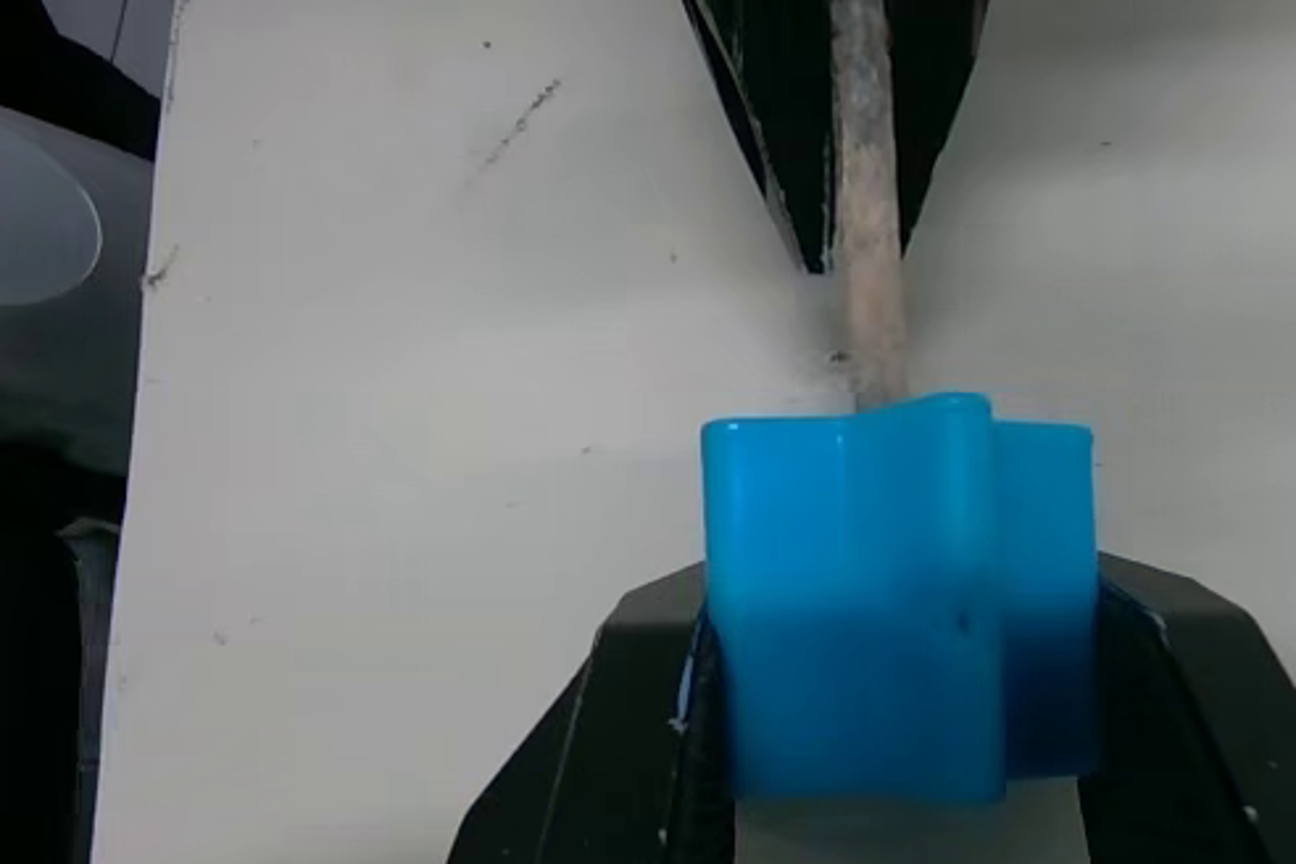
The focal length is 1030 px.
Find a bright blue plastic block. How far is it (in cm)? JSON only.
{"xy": [904, 572], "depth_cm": 7.5}
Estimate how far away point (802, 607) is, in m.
0.078
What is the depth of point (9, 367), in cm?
25.9
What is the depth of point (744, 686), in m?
0.077
